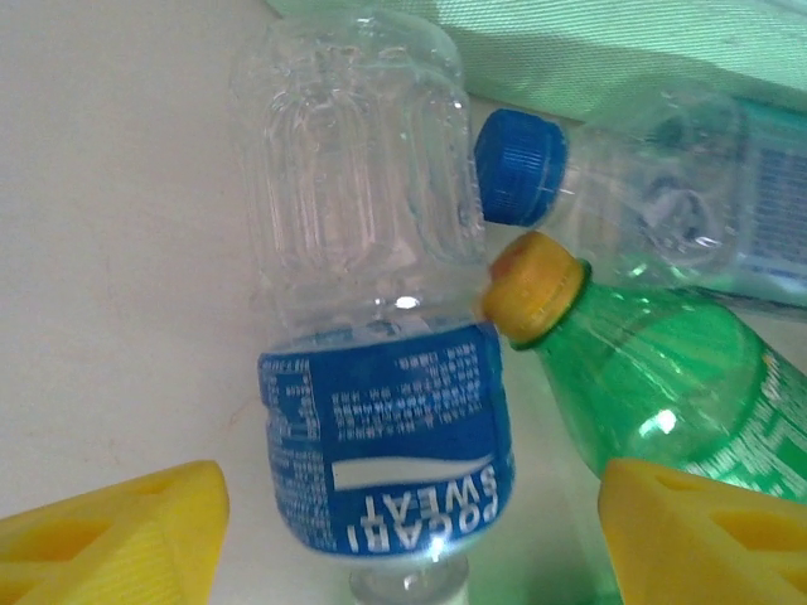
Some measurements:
Is the breadth of the blue label @ (391, 450) smaller than 20 mm?
Answer: no
Depth reading at the Pocari Sweat bottle @ (382, 391)? Roughly is fine.
Answer: 105 mm
Give the depth of the blue cap @ (520, 151) relative to the camera. Roughly is fine.
Answer: 133 mm
